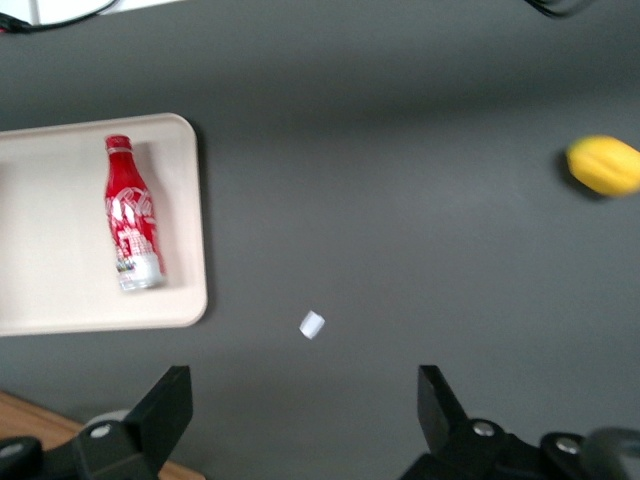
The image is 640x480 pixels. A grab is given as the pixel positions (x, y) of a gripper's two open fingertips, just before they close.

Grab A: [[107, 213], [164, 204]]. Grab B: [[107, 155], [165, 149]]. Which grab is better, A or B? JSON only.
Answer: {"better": "A", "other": "off_balance"}

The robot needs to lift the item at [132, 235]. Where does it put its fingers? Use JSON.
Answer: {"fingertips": [[111, 242], [172, 247]]}

